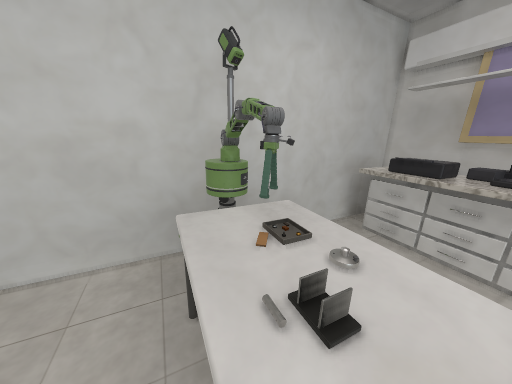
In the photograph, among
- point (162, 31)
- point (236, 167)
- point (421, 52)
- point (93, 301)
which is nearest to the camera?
point (236, 167)

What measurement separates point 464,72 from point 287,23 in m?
2.33

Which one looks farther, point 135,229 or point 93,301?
point 135,229

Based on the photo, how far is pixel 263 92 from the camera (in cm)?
223.1

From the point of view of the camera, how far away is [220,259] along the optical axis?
836 mm

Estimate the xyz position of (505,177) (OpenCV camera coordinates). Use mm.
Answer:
(2393, -139, 1891)

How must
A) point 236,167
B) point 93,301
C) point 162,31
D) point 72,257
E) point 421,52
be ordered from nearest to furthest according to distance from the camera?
1. point 236,167
2. point 93,301
3. point 162,31
4. point 72,257
5. point 421,52

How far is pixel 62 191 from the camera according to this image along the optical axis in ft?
5.51

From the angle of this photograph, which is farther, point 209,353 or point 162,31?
point 162,31

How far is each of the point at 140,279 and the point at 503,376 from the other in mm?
2180

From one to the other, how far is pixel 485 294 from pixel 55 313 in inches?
140.00

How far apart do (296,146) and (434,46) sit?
219.2 cm

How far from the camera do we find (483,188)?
172.2 centimetres

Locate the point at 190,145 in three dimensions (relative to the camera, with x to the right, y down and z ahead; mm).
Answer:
(-676, -480, 2035)

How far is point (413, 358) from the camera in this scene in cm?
47.5

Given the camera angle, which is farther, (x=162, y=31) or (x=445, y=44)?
(x=445, y=44)

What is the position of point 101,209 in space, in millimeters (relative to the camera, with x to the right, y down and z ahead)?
(-1439, 163, 1837)

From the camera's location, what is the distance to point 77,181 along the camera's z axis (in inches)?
67.24

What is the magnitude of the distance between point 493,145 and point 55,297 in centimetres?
471.9

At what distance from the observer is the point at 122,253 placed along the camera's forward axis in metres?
2.01

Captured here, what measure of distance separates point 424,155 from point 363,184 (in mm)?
908

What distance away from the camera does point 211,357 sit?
1.544ft

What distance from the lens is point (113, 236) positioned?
6.355 ft
